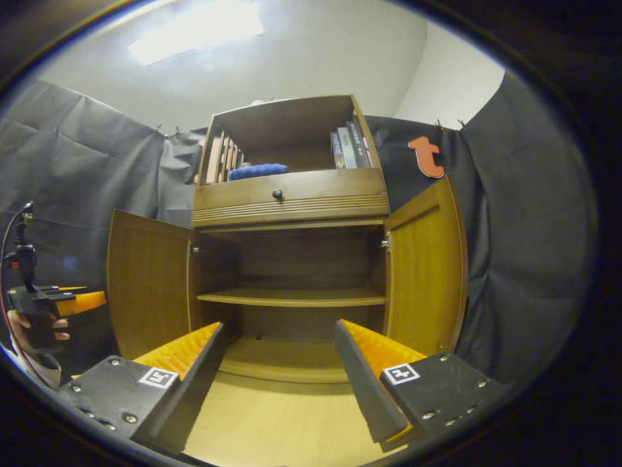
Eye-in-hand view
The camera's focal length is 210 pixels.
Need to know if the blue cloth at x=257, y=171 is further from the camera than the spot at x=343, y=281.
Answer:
no
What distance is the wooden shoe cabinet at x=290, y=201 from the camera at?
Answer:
Looks like 57 cm.
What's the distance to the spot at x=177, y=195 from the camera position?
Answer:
I'd say 96 cm.
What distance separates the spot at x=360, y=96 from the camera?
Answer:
The depth is 221 cm.
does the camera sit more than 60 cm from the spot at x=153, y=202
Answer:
yes
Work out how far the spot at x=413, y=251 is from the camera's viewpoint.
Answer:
That's 37 cm.
